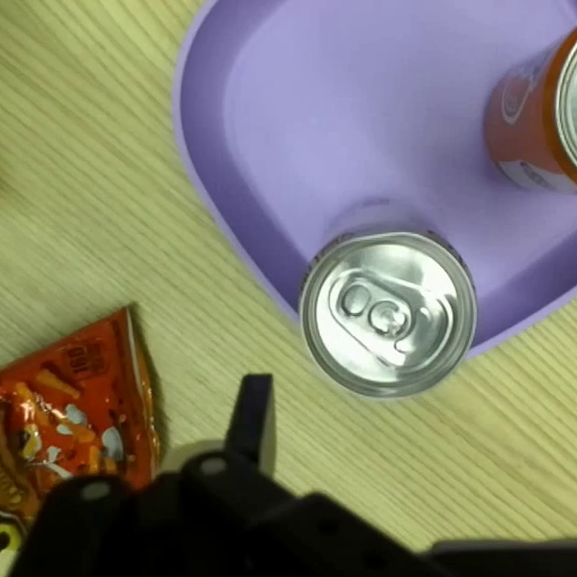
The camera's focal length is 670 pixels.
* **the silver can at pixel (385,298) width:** 0.052 meters
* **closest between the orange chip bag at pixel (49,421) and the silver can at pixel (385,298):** The silver can
